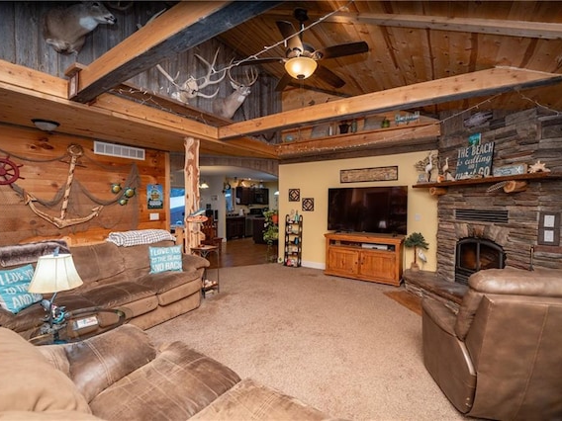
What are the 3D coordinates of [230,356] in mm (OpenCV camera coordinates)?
(-466, 1351, 2447)

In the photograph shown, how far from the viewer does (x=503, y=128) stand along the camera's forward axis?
3.30 meters

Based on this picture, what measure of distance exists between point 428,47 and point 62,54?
3.81m

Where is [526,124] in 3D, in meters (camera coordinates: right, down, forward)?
(2.92, -1.02, 3.02)

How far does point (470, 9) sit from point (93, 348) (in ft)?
11.5

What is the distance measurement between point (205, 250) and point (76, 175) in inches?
87.6

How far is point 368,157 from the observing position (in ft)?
16.9

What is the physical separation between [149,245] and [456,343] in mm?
3704

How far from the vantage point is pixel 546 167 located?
9.34 feet

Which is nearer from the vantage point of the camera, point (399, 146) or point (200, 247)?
point (200, 247)

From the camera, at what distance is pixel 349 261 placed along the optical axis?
4.94 metres

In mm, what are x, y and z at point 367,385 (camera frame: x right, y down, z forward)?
(682, 1378, 2039)

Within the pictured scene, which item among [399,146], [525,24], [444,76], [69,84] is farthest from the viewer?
[399,146]

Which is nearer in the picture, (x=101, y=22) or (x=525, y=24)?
(x=525, y=24)

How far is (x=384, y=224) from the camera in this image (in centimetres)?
478

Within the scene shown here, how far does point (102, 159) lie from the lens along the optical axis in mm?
4345

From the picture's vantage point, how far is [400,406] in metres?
1.83

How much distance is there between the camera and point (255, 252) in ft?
25.0

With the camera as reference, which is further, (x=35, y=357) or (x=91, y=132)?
(x=91, y=132)

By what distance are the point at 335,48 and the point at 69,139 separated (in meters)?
3.92

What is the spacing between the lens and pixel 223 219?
942cm

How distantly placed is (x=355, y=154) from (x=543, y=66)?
3219mm

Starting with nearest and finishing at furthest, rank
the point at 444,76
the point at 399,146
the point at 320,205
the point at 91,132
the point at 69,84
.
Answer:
1. the point at 69,84
2. the point at 444,76
3. the point at 91,132
4. the point at 399,146
5. the point at 320,205
